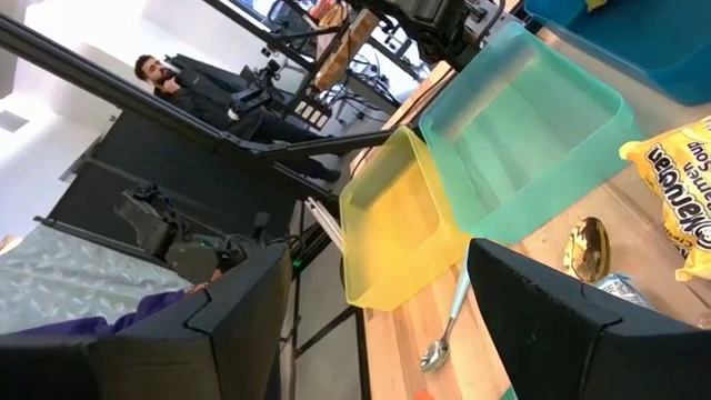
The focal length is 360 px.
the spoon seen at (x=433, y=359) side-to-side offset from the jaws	right 8 centimeters
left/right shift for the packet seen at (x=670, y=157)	right 23 centimeters
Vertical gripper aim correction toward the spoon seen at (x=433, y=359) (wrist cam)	down
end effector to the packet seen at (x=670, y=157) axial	17 centimeters
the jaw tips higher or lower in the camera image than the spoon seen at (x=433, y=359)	higher
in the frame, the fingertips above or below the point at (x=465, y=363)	above
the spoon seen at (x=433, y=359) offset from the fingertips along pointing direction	23 centimeters
